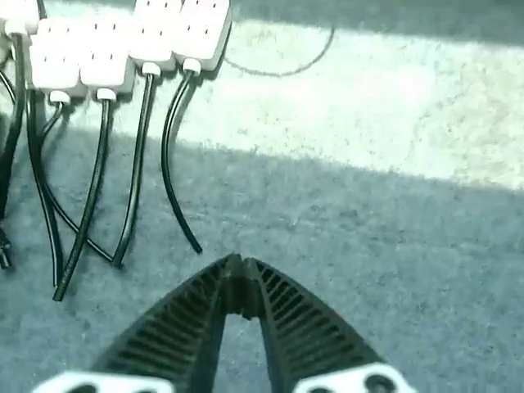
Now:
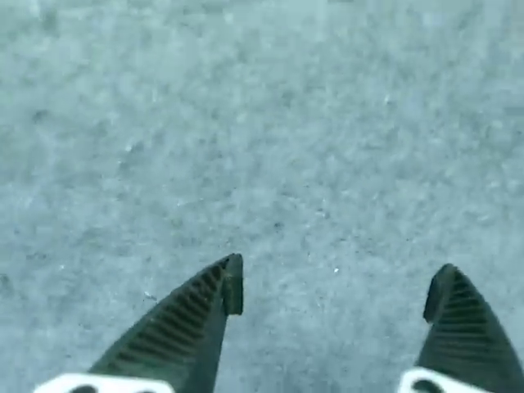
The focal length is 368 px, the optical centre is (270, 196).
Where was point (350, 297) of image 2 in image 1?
out of view
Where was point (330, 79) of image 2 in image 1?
[432, 302]
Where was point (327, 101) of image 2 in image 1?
[429, 315]
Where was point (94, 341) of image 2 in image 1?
out of view
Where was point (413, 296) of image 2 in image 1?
out of view
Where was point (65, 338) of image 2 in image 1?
out of view
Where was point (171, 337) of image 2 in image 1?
on the gripper
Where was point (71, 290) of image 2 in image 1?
out of view
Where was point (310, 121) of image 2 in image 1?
[416, 325]
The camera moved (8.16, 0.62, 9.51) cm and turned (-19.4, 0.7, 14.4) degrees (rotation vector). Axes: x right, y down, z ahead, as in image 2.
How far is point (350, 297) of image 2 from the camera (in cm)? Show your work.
Match in image 1: out of view, so can't triangulate
Estimated depth ≈ 16.8 cm
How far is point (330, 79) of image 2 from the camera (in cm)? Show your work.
Match in image 1: (432, 302)
Lens distortion: small
With the camera's turn undone = (432, 302) rotated by (19.4, -0.7, -14.4) degrees = (429, 134)
Disparity in x = 429 - 330 = 99 px
Pixels from centre = 429 - 270 = 159 px
Depth = (focal length × move right - pixels from centre × move ahead) / disparity = (368 × 8.16 - 159 × 9.51) / 99 = (3002.88 - 1512.09) / 99 = 1490.79 / 99 = 15.1 cm
